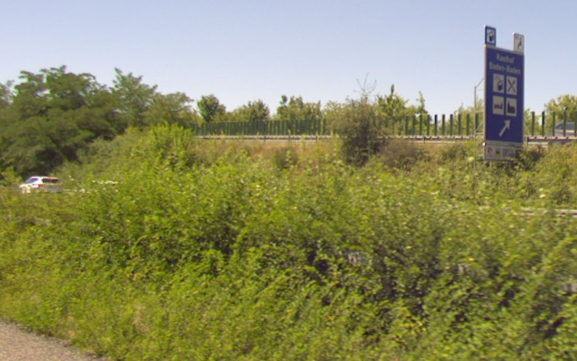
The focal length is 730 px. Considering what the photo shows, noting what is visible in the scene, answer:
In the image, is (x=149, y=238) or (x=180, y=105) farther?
(x=180, y=105)

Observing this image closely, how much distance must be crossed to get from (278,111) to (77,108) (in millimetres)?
20445

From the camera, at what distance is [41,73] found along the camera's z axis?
260ft

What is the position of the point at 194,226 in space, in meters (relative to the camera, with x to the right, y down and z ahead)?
(-0.93, 0.46, 7.96)

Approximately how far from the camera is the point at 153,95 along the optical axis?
8093 cm

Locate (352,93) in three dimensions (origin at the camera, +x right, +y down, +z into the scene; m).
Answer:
(3.95, -5.10, 43.95)

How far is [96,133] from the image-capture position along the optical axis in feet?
248

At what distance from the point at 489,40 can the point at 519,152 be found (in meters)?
5.39

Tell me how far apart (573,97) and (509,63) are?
13664mm

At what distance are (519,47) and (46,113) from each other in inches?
2300

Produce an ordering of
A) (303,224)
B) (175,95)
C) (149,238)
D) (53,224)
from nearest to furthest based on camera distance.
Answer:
1. (303,224)
2. (149,238)
3. (53,224)
4. (175,95)

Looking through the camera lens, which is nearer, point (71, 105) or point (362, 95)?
point (362, 95)

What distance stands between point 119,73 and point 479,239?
252ft

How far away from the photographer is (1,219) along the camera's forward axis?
1247cm

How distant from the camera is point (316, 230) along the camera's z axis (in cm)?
623

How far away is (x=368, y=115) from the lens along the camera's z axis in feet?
140

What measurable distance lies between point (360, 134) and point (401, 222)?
37072 millimetres

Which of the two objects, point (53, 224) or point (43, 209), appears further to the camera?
point (43, 209)

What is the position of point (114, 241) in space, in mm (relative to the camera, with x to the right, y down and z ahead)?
(-1978, 694, 9173)

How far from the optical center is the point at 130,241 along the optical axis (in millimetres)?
8827

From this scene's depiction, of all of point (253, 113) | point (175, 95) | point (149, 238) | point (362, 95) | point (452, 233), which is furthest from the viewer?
point (253, 113)

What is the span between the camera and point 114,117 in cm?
7817

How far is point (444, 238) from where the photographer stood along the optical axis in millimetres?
5368
